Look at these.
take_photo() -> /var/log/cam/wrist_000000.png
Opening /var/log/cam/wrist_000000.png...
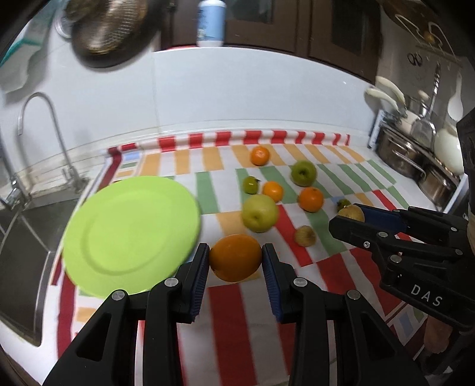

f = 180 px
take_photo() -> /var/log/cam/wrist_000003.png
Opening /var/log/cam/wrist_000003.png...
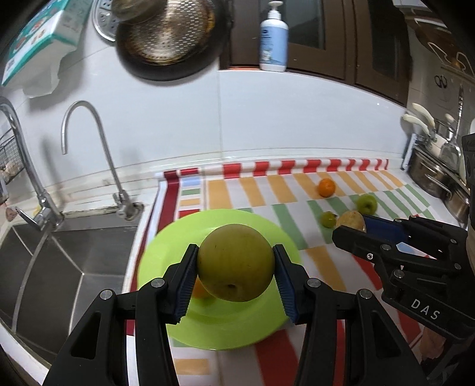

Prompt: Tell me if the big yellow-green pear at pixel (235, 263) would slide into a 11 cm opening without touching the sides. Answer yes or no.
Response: Yes.

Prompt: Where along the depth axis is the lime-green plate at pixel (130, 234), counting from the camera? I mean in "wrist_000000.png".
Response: 22.1 cm.

